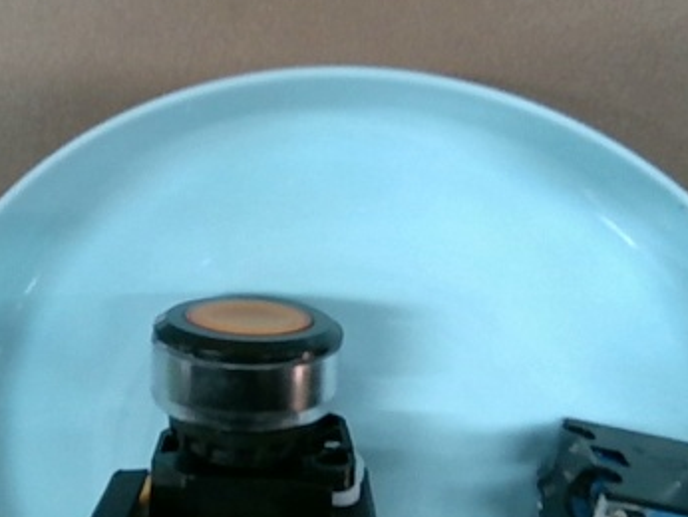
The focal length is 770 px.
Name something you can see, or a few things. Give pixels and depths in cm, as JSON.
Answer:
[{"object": "orange switch", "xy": [243, 402], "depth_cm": 13.1}, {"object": "light blue plate", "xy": [442, 235], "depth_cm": 15.0}]

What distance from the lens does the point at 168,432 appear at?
14.4 cm

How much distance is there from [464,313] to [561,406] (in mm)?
28

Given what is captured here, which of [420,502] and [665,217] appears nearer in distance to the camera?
[665,217]

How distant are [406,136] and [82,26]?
66 millimetres

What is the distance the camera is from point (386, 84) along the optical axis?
13.2cm

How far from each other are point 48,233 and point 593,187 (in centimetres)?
10.4

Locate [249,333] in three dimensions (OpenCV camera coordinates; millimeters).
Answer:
(-17, 13, 136)

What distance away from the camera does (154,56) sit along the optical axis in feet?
0.478

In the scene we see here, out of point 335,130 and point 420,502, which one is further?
point 420,502

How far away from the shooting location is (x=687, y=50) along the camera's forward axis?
0.460 feet

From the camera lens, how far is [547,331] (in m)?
0.155

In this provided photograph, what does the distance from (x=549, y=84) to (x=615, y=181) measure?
2.2 cm

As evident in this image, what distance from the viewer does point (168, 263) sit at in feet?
0.513

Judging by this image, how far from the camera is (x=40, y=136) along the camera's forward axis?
15.1 centimetres

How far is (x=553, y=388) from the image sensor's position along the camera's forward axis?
0.520 ft

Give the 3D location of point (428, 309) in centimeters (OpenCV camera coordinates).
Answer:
(1.6, 1.0, 15.5)
